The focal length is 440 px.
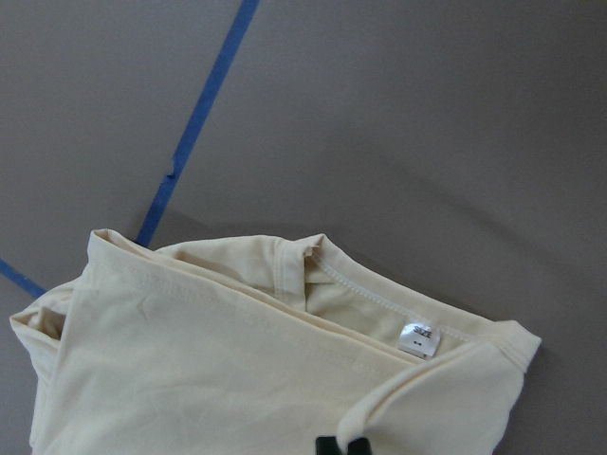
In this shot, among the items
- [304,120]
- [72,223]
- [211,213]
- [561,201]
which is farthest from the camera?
[72,223]

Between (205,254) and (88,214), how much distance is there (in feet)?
0.318

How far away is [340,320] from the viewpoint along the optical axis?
0.825ft

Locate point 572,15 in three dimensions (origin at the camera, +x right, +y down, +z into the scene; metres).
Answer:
(0.132, -0.104, 0.215)

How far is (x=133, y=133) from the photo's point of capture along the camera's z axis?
28.5cm

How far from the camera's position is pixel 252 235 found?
26.9cm

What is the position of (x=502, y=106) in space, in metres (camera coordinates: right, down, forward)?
(0.102, -0.062, 0.226)

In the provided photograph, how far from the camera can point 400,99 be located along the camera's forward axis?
0.786 feet

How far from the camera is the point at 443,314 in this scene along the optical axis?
235 mm

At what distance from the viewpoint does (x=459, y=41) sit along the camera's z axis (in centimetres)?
22.9

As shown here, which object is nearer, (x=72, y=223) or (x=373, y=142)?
(x=373, y=142)

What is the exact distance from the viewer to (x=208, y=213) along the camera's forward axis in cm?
27.6

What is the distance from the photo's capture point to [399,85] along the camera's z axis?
0.784 feet

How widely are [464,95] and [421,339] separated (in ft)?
0.437

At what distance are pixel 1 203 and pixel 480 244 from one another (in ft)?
1.076

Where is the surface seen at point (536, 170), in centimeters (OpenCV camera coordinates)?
(11.9, -2.9, 22.6)

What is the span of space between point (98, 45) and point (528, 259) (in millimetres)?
293

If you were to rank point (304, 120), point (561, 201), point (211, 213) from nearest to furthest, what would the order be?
1. point (561, 201)
2. point (304, 120)
3. point (211, 213)

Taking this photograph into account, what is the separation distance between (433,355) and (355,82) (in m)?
0.157

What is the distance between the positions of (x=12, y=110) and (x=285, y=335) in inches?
9.90

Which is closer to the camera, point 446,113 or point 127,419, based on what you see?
point 446,113

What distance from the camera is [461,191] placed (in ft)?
0.779
